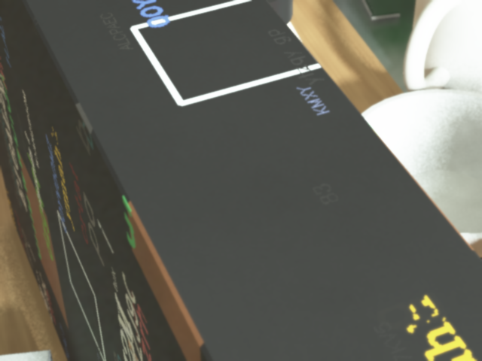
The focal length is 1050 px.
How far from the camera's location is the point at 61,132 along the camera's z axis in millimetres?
269

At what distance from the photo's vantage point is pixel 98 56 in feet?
0.814

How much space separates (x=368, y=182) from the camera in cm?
21.5

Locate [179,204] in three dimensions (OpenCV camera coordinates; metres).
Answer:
(-0.012, 0.005, 0.211)

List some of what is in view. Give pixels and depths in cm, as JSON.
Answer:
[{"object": "mug", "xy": [446, 47], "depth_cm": 53.9}]

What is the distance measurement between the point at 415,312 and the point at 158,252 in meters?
0.050

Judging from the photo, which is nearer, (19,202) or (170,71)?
(170,71)

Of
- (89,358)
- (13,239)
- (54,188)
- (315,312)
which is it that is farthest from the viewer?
(13,239)

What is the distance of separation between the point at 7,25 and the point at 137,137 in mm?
101

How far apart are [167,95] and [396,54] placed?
386mm

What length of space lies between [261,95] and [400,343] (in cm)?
7.4

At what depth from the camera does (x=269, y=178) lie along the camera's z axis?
0.216 meters

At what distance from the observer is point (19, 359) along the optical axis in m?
0.398

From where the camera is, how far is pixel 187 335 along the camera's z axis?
0.631ft

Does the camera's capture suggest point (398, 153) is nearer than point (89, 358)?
No

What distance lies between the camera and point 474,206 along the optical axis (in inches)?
19.80

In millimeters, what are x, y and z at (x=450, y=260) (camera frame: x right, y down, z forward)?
(40, 15, 199)

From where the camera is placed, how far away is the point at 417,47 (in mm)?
506
